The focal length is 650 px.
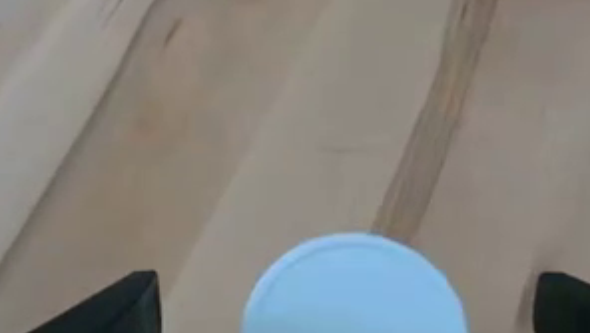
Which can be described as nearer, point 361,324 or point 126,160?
point 361,324

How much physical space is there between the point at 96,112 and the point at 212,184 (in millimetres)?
48

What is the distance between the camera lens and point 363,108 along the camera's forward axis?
8.10 inches

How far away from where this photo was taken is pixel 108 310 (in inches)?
3.46

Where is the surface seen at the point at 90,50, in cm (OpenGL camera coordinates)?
(-7.1, 4.0, -22.4)

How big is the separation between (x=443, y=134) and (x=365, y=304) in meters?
0.11

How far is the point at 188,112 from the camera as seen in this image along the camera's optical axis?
0.21m

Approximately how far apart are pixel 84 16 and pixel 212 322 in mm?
123

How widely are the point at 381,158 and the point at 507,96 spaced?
0.05 meters

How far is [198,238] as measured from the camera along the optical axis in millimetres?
188

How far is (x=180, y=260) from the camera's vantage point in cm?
18.5

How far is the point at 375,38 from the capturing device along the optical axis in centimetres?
21.9

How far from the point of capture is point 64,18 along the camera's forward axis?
0.23 meters

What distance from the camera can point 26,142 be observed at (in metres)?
0.21

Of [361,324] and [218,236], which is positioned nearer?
[361,324]

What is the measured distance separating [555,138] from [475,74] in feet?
0.11

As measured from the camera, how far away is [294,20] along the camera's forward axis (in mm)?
224

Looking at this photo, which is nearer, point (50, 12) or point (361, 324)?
point (361, 324)

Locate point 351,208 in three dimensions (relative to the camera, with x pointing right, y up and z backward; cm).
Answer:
(1.7, -1.2, -18.9)

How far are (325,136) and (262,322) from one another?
4.18 inches

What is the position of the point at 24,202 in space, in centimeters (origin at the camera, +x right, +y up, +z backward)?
(-8.3, -1.1, -19.7)
